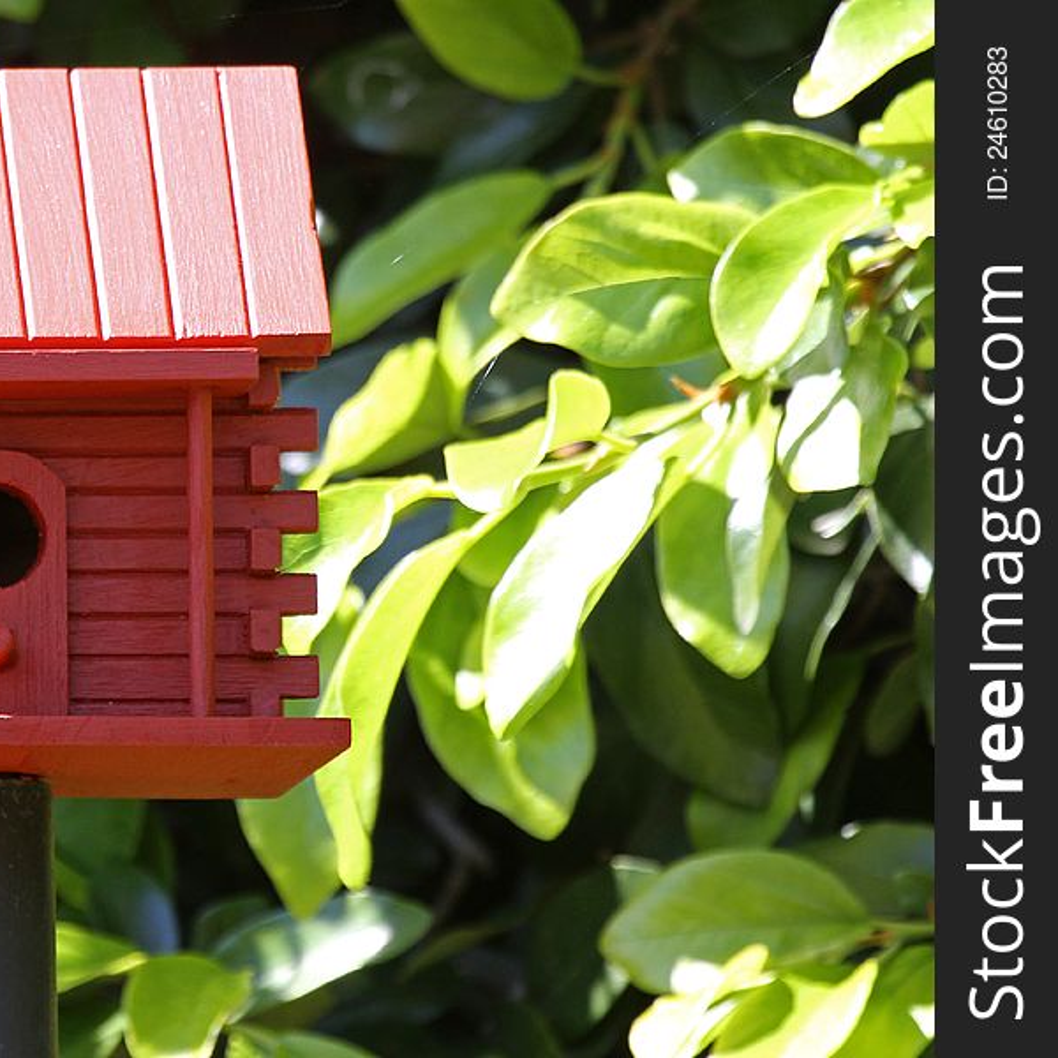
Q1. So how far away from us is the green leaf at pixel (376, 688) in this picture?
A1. 46.6 inches

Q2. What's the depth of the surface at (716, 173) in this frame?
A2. 51.0 inches

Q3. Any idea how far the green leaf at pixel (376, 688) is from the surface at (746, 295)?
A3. 6.7 inches

